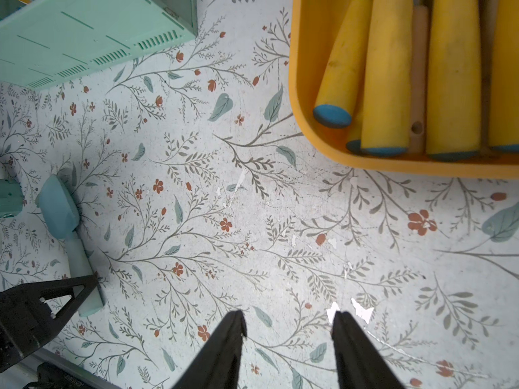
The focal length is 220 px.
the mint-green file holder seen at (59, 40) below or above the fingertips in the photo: above
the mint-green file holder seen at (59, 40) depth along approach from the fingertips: 22 centimeters
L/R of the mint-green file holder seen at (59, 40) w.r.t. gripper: left
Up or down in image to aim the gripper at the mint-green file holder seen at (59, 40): up
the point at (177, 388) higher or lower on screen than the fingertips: lower
